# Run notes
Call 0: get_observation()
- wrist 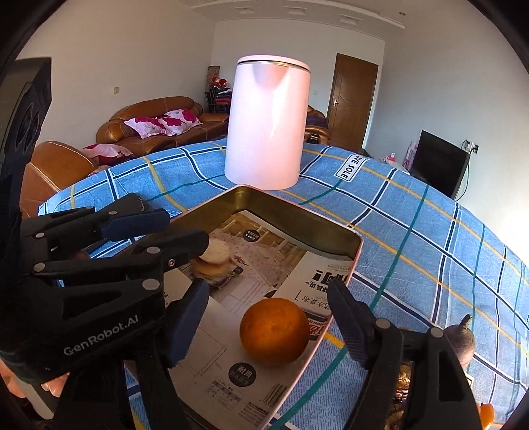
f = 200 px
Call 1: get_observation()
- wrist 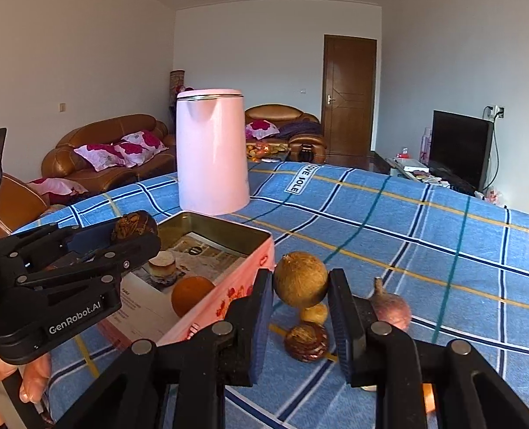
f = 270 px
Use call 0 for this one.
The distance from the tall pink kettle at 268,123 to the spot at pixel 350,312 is 0.273 m.
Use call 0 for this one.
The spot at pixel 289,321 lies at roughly 0.114 m from the camera.
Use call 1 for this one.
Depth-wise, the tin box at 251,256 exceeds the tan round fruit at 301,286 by 0.161 m.
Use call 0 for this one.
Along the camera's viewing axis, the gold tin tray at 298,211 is 0.216 m out.
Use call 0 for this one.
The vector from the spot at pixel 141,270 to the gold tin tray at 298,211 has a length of 0.170 m.
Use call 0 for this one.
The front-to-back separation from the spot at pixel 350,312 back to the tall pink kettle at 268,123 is 0.191 m.
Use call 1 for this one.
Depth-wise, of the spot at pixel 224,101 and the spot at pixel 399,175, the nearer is the spot at pixel 224,101.
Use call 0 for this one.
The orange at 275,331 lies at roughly 0.110 m from the camera.
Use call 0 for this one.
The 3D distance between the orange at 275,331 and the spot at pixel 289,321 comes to 0.011 m.
